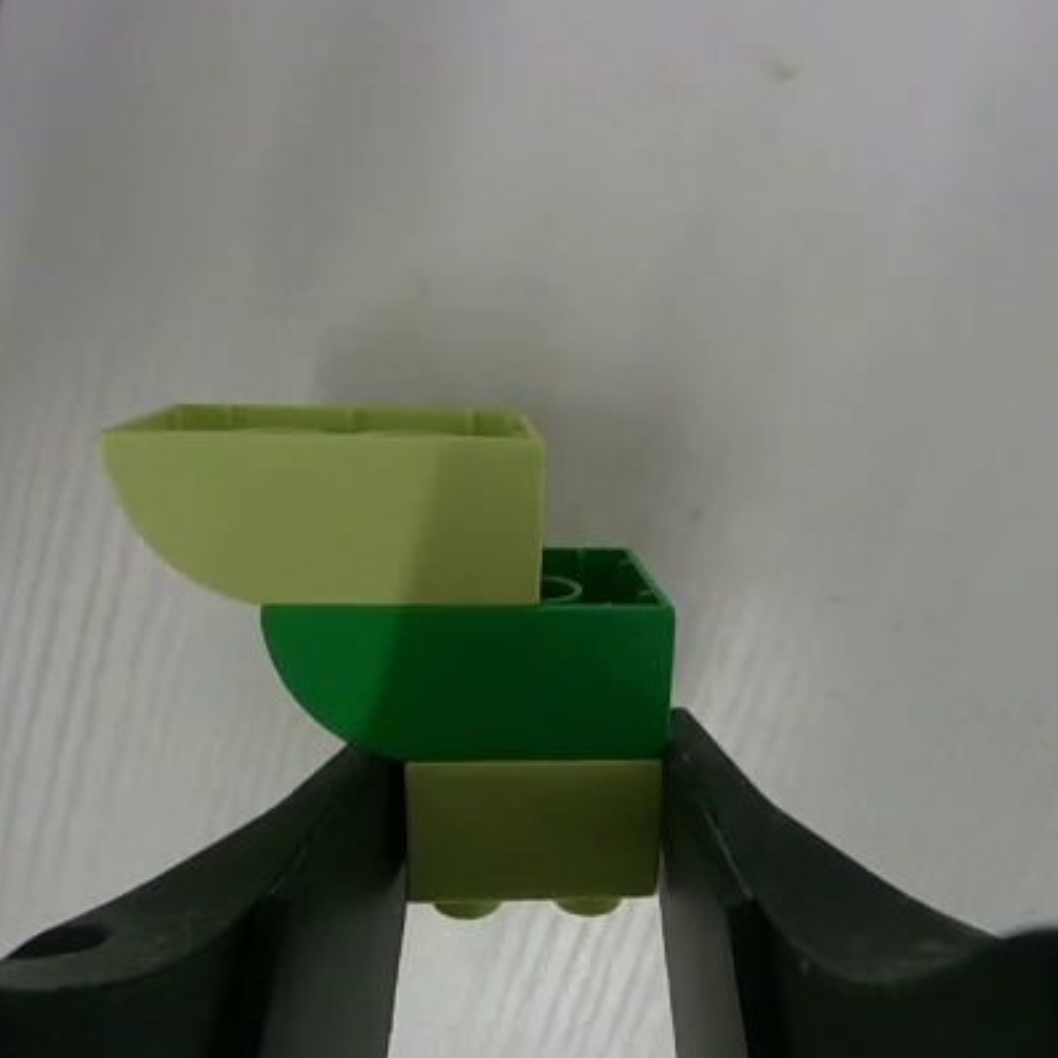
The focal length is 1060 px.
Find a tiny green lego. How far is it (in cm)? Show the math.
Pixel: (283, 503)
Edges: (123, 505), (543, 505)
Span in the image = 543 - 123 = 420 px
Actual span ≈ 4.6 cm
Distance = focal length · actual span / span in the image = 1060 · 4.6 / 420 = 11.6 cm
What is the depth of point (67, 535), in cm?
16.9
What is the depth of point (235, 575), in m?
0.12
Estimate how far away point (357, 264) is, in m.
0.17
